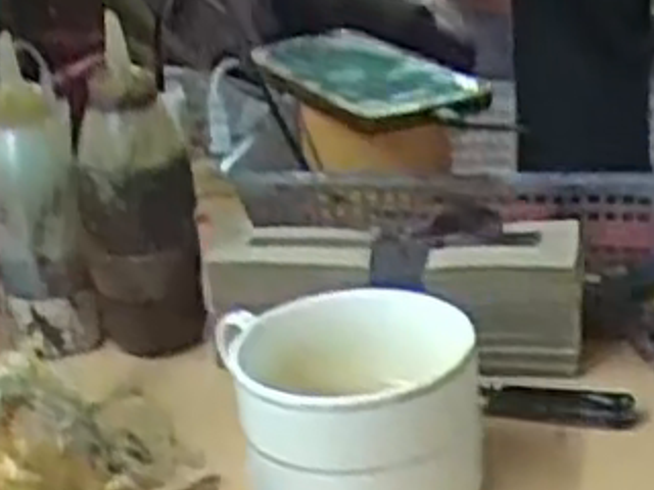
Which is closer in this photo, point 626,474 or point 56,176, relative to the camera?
point 626,474

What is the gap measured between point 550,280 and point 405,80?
0.597 ft

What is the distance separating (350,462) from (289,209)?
8.82 inches

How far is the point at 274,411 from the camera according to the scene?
413 mm

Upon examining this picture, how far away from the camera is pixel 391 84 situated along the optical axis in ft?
2.15

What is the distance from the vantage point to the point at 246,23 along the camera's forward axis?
4.895ft

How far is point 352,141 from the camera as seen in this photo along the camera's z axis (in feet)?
2.09

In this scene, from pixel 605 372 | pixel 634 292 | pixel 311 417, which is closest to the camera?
pixel 311 417

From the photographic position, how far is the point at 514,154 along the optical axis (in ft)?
1.90

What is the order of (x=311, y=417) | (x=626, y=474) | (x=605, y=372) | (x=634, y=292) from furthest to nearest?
(x=634, y=292), (x=605, y=372), (x=626, y=474), (x=311, y=417)

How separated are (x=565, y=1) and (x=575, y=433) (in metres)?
0.31

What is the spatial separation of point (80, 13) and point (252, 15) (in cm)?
62.6

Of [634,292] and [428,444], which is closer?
[428,444]

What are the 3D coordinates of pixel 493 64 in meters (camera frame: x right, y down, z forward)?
(0.230, -0.250, 1.734)

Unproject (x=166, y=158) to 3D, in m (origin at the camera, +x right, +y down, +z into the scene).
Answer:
(-0.069, -0.038, 0.544)

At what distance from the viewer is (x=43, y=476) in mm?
396

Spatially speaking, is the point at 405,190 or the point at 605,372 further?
the point at 405,190

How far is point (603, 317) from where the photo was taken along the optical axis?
57.2cm

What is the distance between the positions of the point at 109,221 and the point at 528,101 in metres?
0.36

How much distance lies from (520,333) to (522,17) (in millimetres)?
268

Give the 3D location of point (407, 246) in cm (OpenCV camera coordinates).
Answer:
(3.5, 0.0, 54.3)

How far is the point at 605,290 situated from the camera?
581 mm

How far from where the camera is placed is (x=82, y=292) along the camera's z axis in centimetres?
56.9
